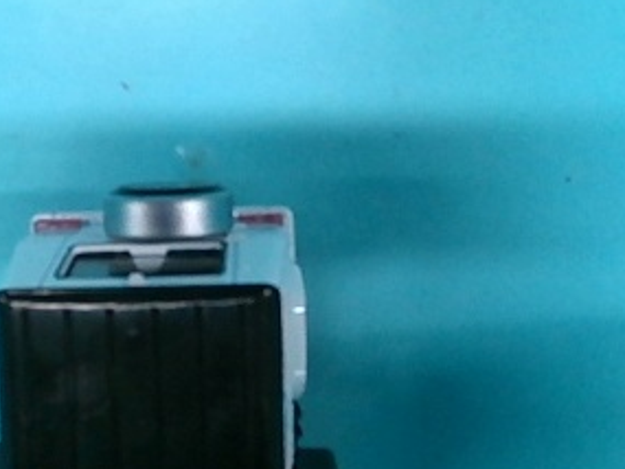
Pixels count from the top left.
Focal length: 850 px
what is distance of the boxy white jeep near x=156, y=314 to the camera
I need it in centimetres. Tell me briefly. About 12.2 centimetres.
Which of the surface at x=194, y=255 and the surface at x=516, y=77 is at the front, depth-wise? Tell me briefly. Looks like the surface at x=194, y=255.
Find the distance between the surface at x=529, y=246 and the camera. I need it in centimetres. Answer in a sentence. It's 19.4 centimetres away.
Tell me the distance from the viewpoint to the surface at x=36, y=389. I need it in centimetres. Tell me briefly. Roughly 12.3 centimetres.
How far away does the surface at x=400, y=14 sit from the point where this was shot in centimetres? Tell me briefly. About 17.7 centimetres from the camera.
